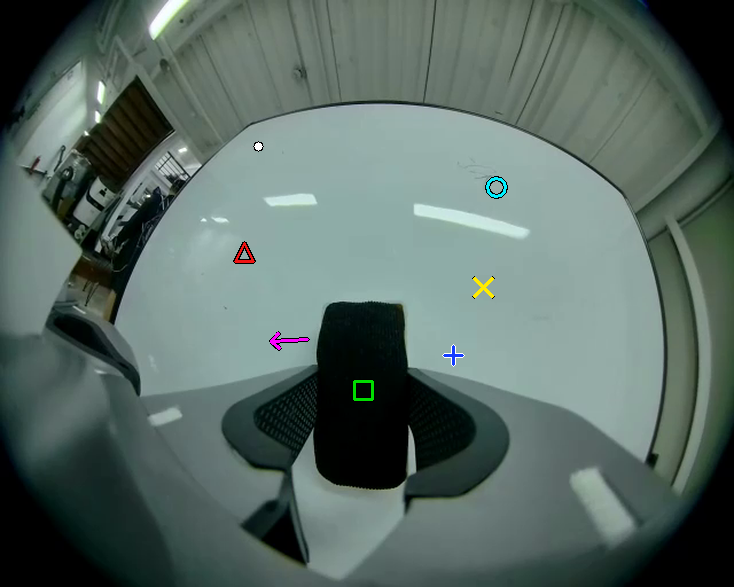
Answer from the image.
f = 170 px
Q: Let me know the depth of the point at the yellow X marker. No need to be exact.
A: It's 12 cm away.
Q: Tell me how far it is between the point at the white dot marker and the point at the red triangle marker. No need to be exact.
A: Looks like 30 cm.
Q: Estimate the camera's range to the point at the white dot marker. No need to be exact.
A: The depth is 27 cm.
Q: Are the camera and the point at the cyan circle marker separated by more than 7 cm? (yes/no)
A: yes
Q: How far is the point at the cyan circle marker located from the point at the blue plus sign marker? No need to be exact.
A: Estimated: 19 cm.
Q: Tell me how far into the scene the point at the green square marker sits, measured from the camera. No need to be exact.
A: 9 cm.
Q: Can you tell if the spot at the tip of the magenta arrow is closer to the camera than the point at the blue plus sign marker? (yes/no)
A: no
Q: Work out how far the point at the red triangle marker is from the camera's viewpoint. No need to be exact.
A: The point at the red triangle marker sits about 17 cm away.
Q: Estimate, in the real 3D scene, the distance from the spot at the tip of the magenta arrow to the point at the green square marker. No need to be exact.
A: 9 cm
